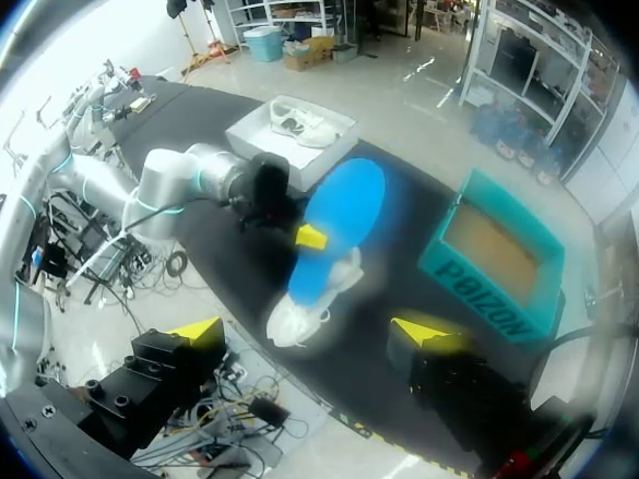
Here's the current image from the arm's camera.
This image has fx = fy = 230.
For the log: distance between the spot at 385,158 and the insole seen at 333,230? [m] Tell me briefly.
Close to 0.54m.

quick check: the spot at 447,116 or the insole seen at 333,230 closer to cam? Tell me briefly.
Looks like the insole seen at 333,230.

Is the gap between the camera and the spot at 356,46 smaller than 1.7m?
Nope.

